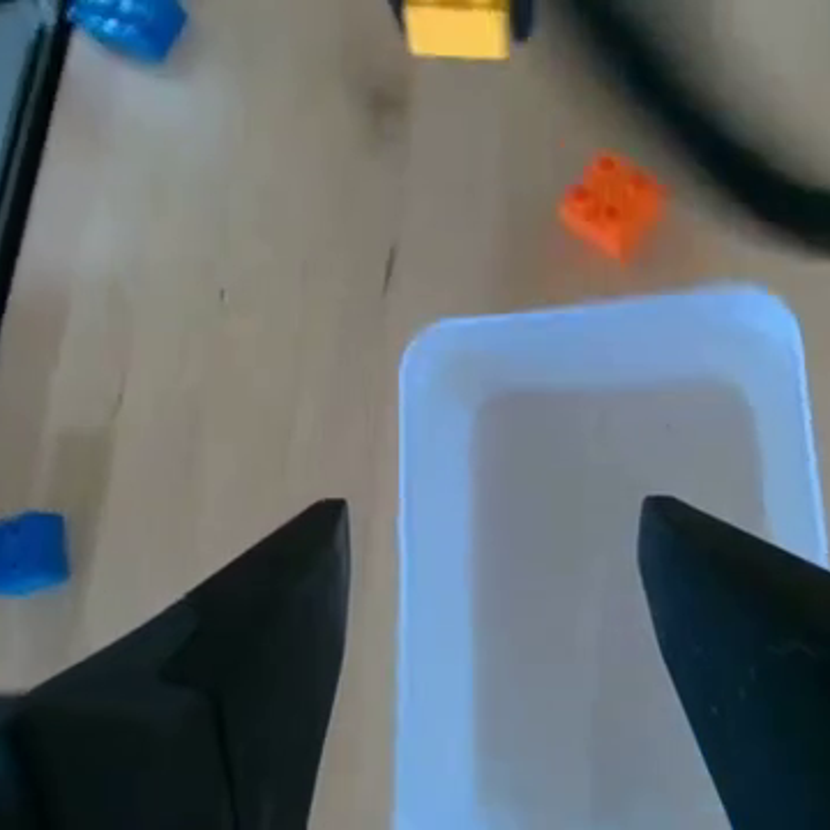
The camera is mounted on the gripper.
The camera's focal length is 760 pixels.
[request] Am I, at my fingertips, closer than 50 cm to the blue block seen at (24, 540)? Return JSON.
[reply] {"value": true}
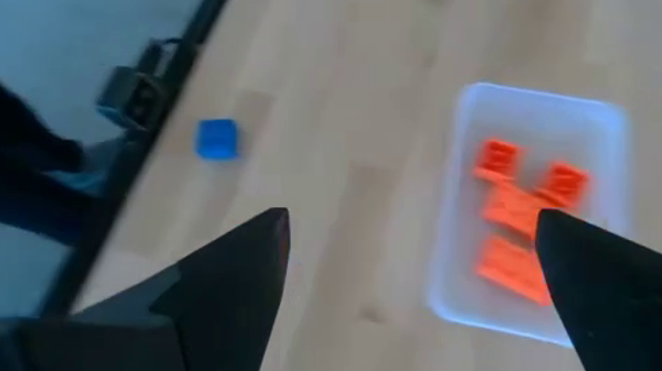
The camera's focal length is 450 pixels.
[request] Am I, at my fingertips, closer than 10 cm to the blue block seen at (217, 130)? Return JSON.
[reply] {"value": false}
